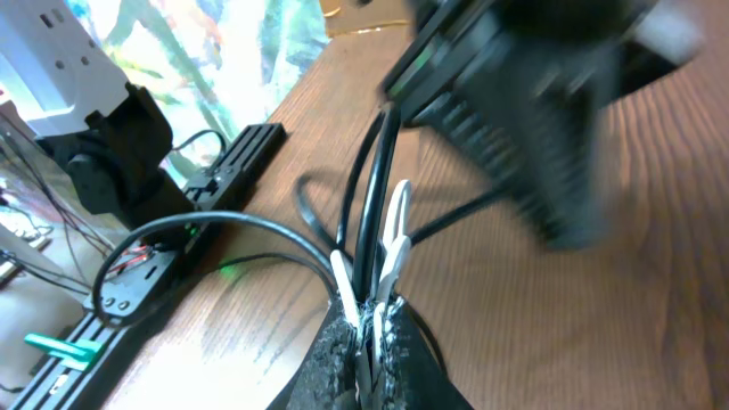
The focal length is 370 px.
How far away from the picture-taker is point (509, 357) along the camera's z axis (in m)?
0.239

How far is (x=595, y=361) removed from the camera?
0.223 metres

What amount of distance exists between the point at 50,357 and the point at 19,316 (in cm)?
168.6

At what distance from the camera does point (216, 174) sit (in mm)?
443

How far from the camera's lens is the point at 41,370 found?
0.312 metres

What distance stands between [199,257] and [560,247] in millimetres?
345

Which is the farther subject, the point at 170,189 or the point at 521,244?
the point at 170,189

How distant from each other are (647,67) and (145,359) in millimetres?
405

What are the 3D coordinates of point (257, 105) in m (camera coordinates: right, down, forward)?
(-0.284, -0.269, 1.015)

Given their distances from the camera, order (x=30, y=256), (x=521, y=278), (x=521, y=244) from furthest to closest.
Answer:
(x=30, y=256), (x=521, y=244), (x=521, y=278)

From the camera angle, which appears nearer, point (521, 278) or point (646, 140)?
point (521, 278)

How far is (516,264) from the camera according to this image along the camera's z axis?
285 mm

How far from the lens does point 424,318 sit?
0.274 metres

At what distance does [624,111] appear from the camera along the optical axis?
376mm

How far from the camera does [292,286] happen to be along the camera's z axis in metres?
0.330

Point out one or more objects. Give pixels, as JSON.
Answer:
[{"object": "black cord", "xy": [374, 182]}, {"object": "white cord", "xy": [395, 228]}]

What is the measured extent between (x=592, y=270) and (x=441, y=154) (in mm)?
193

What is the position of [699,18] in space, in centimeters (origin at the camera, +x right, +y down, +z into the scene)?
(42.5, -23.1, 46.1)
